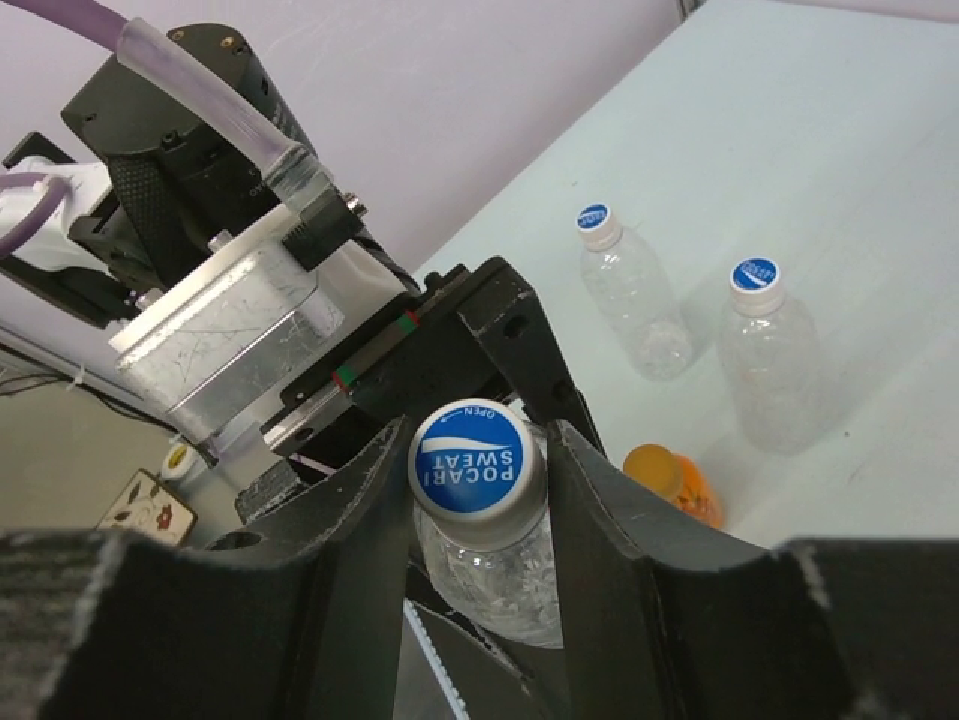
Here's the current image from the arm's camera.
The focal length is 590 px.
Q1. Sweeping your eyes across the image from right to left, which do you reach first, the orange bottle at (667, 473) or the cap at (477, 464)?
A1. the orange bottle

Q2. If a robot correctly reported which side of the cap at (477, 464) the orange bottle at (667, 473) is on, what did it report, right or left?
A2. right

